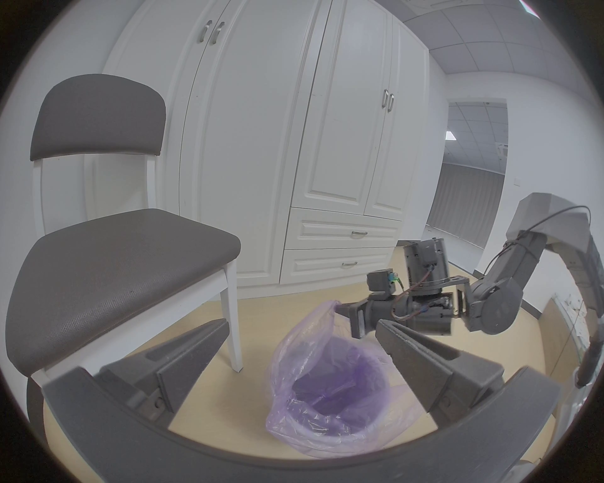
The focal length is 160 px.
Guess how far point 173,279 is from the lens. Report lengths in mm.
153
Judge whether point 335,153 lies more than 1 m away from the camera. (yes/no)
no
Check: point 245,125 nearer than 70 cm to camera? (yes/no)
yes
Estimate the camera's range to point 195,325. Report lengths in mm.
529
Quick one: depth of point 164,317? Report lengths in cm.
16.2
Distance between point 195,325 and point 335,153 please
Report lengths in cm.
88.8
